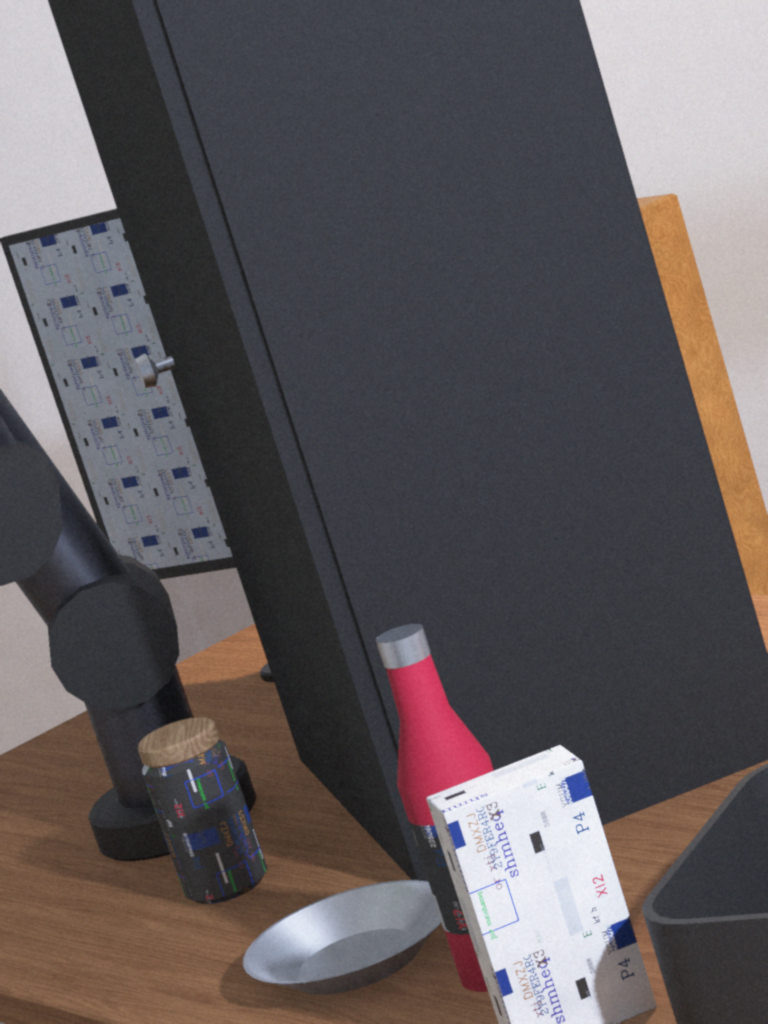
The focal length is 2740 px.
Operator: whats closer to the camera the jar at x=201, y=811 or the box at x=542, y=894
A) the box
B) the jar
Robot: A
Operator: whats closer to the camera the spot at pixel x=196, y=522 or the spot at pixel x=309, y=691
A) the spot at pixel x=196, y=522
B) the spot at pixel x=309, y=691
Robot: B
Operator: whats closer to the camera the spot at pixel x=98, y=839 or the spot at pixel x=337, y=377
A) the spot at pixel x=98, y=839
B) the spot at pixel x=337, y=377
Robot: B
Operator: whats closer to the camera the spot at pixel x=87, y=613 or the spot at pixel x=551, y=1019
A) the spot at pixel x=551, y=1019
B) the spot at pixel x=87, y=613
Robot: A
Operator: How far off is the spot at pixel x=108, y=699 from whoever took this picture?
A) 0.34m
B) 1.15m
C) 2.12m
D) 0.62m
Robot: C
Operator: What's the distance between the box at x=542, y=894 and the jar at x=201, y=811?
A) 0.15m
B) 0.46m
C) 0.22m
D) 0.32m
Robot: B
